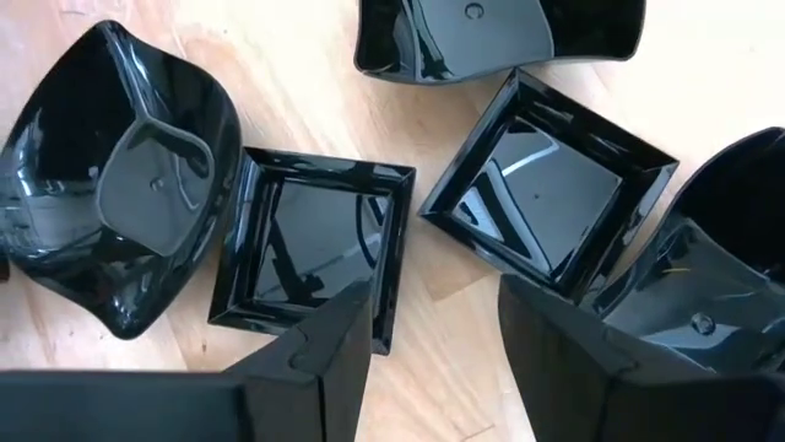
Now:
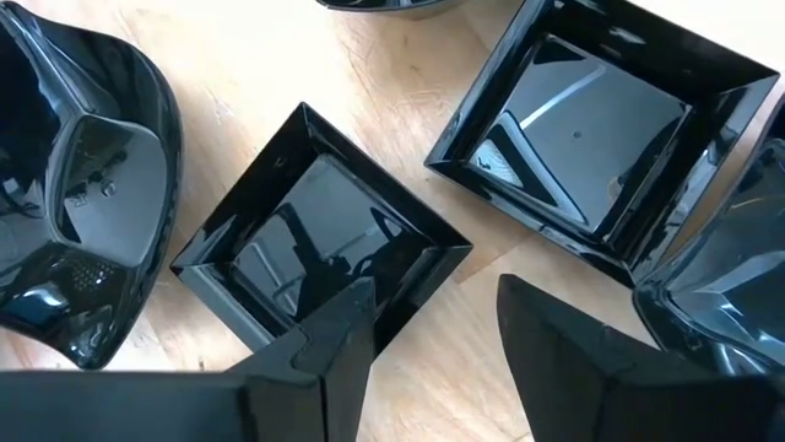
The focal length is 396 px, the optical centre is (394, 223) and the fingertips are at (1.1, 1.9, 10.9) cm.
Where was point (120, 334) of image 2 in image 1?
[156, 310]
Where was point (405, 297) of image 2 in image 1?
[388, 307]
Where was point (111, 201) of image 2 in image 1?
[156, 195]
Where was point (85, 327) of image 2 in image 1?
[125, 302]
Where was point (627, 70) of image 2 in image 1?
[575, 148]
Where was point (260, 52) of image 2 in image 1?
[296, 89]
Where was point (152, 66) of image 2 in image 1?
[226, 94]
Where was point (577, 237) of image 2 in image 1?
[537, 278]
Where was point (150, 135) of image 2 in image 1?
[203, 145]
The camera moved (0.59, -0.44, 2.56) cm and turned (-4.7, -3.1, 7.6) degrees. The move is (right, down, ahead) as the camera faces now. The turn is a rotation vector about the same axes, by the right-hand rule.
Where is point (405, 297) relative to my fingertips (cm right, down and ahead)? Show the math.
Same point in image 1: (388, 307)
Lens distortion: small
Without the rotation = (388, 307) rotated by (4.7, 3.1, -7.6) degrees = (418, 272)
Disparity in y = 272 - 297 = -25 px
Pixels from centre = 272 - 223 = 49 px
Depth = (focal length · move down - pixels from centre · move ahead) / disparity = (396 · (-0.44) - 49 · 2.56) / (-25) = (-174.24 - 125.44) / (-25) = -299.68 / (-25) = 12.0 cm
Right of the camera = (x - centre x) · depth / focal length = (405 - 394) · 12.0 / 396 = 0.3 cm
Down from the camera = (y - centre y) · depth / focal length = (297 - 223) · 12.0 / 396 = 2.2 cm
From the fingertips = (right, down, depth) - fingertips = (0.3, 2.2, 12.0) - (1.1, 1.9, 10.9) = (-0.8, 0.3, 1.1) cm
Between the fingers? maybe
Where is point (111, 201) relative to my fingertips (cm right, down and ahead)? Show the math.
Same point in image 1: (156, 195)
Lens distortion: small
Without the rotation = (156, 195) rotated by (4.7, 3.1, -7.6) degrees = (179, 193)
Disparity in x = 179 - 111 = 68 px
Pixels from centre = 179 - 394 = -215 px
Depth = (focal length · move right - pixels from centre · move ahead) / disparity = (396 · 0.59 - (-215) · 2.56) / 68 = (233.64 - (-550.4)) / 68 = 784.04 / 68 = 11.5 cm
Right of the camera = (x - centre x) · depth / focal length = (111 - 394) · 11.5 / 396 = -8.2 cm
Down from the camera = (y - centre y) · depth / focal length = (201 - 223) · 11.5 / 396 = -0.6 cm
From the fingertips = (right, down, depth) - fingertips = (-8.2, -0.6, 11.5) - (1.1, 1.9, 10.9) = (-9.3, -2.5, 0.6) cm
Between the fingers? no
